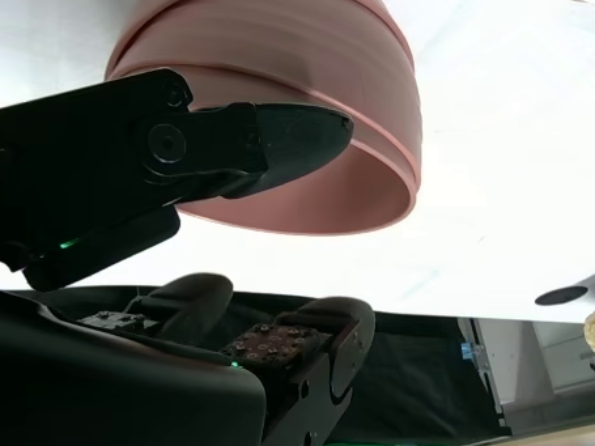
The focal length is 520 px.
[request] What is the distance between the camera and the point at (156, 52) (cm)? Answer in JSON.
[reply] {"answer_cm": 14.9}
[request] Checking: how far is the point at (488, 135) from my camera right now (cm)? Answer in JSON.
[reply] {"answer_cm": 34.3}
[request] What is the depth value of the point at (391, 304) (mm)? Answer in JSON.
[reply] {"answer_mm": 607}
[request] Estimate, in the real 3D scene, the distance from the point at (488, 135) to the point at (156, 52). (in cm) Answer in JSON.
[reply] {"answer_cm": 25.5}
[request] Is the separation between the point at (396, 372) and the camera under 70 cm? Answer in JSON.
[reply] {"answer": false}
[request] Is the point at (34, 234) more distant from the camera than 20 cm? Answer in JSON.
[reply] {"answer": false}
